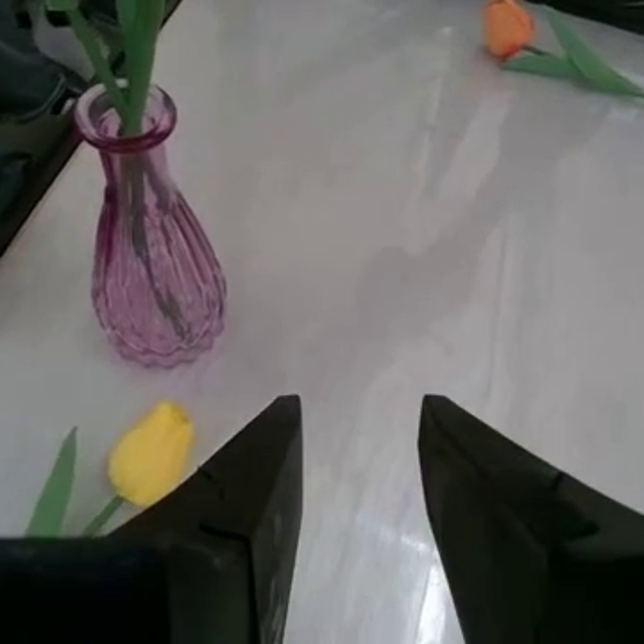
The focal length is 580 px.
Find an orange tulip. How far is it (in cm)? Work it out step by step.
Location: (508, 27)
Endpoints: (483, 30), (533, 30)
Span in the image = 533 - 483 = 50 px
Physical span ≈ 4.1 cm
Depth = focal length × physical span / span in the image = 580 × 4.1 / 50 = 47.6 cm
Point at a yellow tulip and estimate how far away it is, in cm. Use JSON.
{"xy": [152, 453], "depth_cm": 26.4}
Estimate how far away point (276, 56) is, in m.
0.464
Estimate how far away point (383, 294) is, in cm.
36.0
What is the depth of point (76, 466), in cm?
28.4
